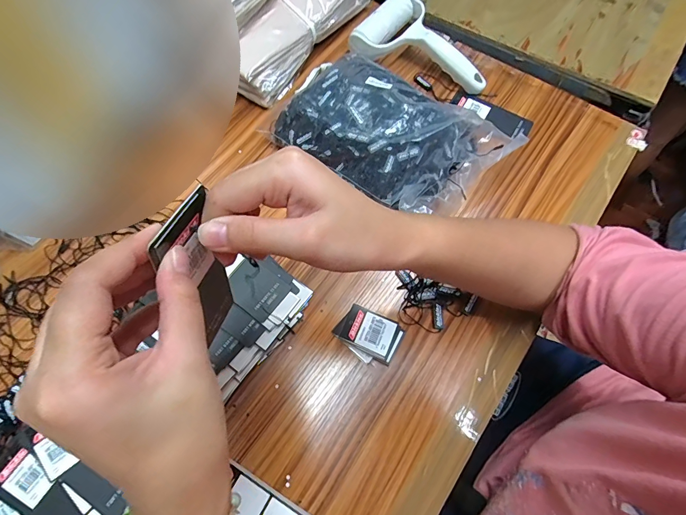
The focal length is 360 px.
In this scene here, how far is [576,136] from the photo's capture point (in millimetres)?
468

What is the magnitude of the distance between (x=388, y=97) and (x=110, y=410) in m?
0.406

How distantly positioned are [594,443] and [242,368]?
284mm

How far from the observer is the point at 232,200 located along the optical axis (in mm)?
174

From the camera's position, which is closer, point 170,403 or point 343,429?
point 170,403

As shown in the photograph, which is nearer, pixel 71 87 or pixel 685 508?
pixel 685 508

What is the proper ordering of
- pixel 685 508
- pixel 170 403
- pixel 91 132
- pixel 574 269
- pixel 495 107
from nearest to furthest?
pixel 170 403 < pixel 685 508 < pixel 574 269 < pixel 91 132 < pixel 495 107

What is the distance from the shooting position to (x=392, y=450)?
330 millimetres

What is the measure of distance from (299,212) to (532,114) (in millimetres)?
480

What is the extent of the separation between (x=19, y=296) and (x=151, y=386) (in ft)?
1.194

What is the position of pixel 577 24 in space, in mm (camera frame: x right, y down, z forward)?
(345, -343, 529)

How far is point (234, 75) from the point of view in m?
0.497

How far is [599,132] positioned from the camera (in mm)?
469

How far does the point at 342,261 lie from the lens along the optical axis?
0.608 ft

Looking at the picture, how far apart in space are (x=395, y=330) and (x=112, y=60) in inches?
17.34

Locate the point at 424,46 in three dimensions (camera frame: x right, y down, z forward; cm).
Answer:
(10.9, -28.2, 48.2)

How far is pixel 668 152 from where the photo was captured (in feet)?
4.708

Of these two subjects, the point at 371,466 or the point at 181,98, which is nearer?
the point at 371,466

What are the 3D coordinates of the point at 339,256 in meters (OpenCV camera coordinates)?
(-0.002, 0.000, 0.183)

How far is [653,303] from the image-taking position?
0.229 metres

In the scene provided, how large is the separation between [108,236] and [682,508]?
1.695 ft

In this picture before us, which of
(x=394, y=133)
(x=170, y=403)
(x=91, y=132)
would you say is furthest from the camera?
(x=91, y=132)

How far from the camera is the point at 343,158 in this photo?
42.1 cm
